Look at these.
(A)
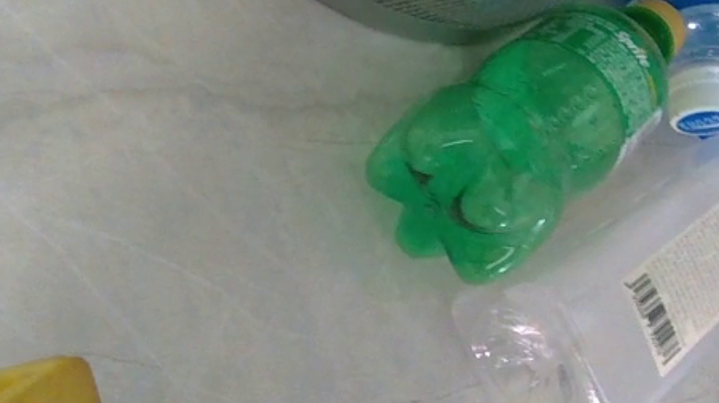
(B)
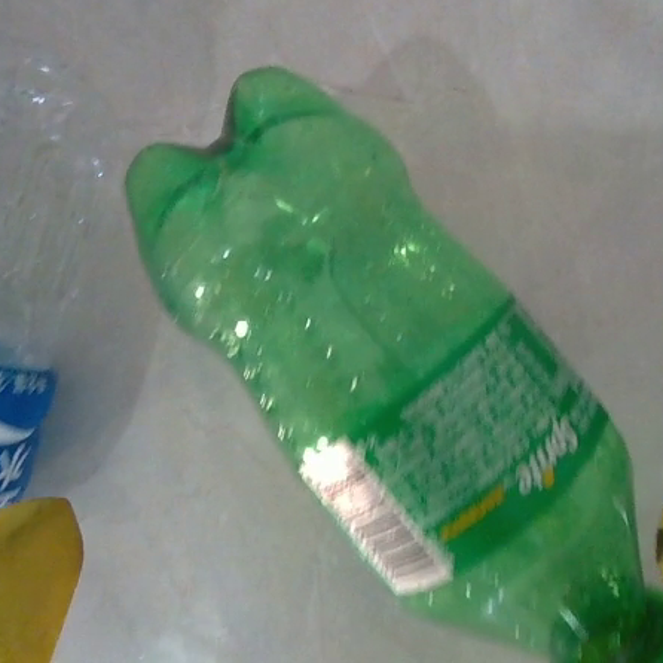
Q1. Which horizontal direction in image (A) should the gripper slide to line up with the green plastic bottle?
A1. Right.

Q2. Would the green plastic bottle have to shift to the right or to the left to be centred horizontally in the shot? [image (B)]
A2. Left.

